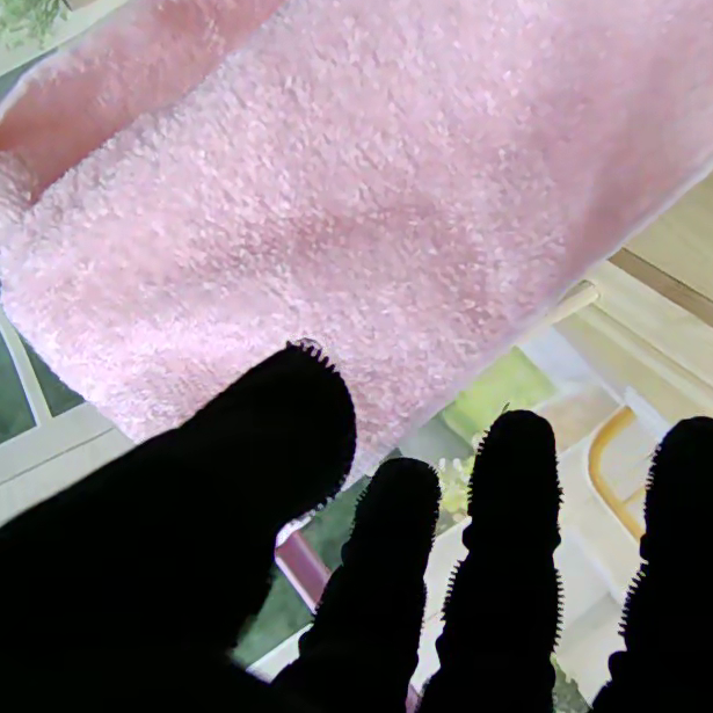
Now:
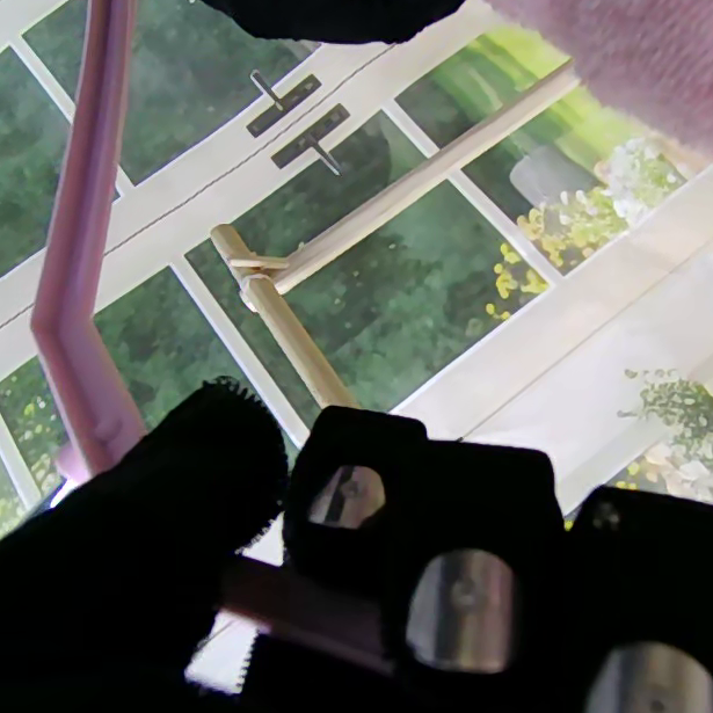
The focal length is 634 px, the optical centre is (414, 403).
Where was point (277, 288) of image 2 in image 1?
hidden
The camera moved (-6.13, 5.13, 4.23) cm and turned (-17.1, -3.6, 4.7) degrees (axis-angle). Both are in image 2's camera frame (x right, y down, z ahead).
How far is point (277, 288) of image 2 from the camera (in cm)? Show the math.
Match in image 1: hidden, so can't triangulate
Estimated depth ≈ 36.1 cm
